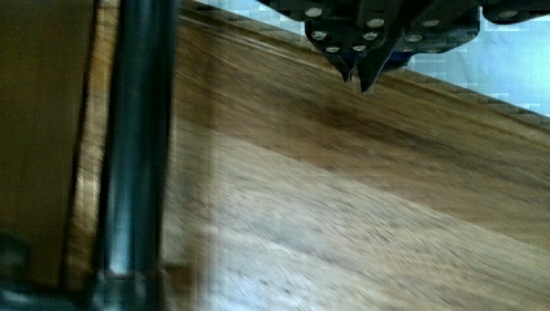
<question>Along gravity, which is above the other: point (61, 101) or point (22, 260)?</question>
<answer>point (22, 260)</answer>
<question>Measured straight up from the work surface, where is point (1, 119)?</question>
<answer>~2.1 inches</answer>
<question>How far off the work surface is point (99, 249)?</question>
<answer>~2.7 inches</answer>
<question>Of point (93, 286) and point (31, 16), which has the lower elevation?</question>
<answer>point (31, 16)</answer>
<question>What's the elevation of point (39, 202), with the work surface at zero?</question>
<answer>~1.0 inches</answer>
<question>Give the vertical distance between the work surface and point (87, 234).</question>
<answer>~0.0 inches</answer>
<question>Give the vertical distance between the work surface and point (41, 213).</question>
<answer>~0.9 inches</answer>
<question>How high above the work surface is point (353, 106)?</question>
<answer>~0.0 inches</answer>
